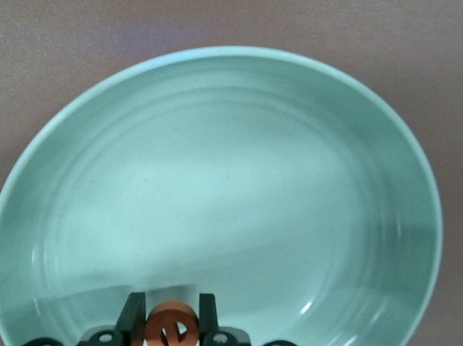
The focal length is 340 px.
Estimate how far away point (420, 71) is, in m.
0.152
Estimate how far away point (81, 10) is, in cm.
13.2
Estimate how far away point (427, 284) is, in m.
0.157
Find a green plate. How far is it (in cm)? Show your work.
Position in the image: (219, 182)
Edge pixels: (4, 184), (442, 233)
Apparent size = √((442 - 4)² + (233 - 184)²) = 441 px
Real size ≈ 18.3 cm
Distance from the camera = focal length · real size / apparent size = 340 · 18.3 / 441 = 14.1 cm
